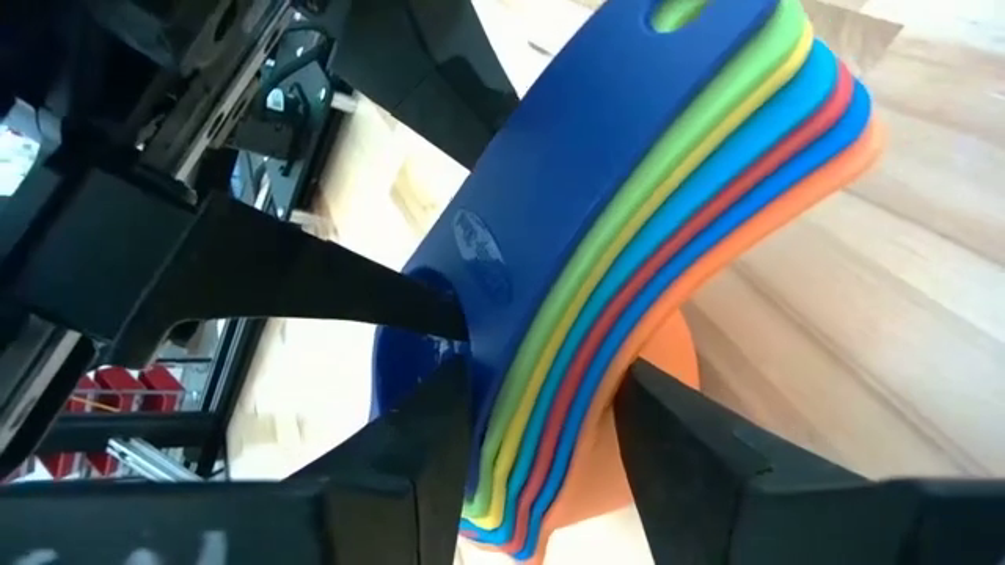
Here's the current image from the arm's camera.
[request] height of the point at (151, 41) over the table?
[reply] about 138 mm
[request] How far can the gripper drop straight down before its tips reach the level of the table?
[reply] about 60 mm
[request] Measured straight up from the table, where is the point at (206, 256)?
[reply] about 126 mm
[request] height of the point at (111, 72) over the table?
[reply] about 141 mm
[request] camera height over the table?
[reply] about 139 mm
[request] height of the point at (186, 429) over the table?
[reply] about 36 mm
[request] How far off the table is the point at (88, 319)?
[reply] about 138 mm
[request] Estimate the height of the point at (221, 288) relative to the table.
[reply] about 123 mm
